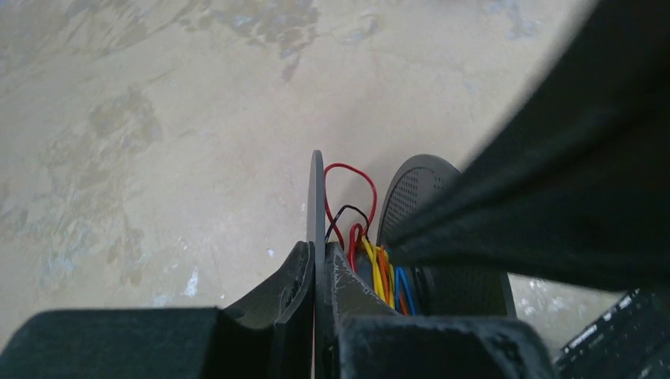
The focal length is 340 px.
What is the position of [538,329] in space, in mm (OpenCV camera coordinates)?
(176, 121, 298)

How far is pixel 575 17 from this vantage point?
1.125 ft

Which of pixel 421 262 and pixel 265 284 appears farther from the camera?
pixel 421 262

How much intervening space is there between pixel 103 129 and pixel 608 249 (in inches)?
18.08

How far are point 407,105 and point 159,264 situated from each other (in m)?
0.302

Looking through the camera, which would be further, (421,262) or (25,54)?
(25,54)

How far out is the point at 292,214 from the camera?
1.117 ft

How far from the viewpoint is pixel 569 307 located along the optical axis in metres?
0.298

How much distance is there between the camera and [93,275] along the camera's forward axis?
0.352 m

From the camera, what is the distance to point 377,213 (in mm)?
328

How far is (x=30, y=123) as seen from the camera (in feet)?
1.291

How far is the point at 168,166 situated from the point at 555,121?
1.226 ft

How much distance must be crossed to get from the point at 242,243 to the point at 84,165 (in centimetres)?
20.8

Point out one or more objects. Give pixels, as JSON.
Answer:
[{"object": "cables", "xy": [376, 264]}]

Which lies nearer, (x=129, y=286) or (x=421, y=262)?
(x=421, y=262)

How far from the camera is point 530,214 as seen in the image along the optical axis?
7.6 cm

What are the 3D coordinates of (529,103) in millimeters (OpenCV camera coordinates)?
(43, -20, 76)

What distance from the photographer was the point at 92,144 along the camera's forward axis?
1.246 feet
